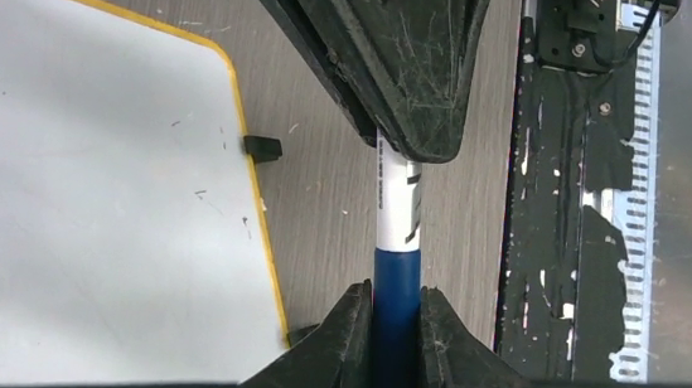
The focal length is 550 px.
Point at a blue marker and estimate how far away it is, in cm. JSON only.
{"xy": [395, 319], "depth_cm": 12.4}
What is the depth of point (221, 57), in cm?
38.8
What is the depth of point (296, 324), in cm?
40.6
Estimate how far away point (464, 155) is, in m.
0.446
